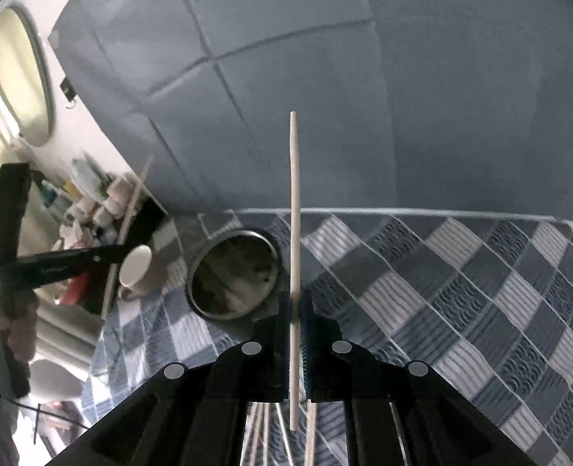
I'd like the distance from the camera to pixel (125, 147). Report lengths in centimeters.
I'd estimate 47.5 centimeters.

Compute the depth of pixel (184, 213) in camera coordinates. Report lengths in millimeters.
Somewhere near 629 millimeters.

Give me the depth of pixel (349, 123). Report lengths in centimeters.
About 30.6 centimeters from the camera.

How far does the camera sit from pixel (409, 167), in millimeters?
330 millimeters from the camera.

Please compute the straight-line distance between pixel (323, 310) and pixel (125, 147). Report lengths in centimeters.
Close to 55.1 centimeters.

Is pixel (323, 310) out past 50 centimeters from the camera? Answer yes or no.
No.

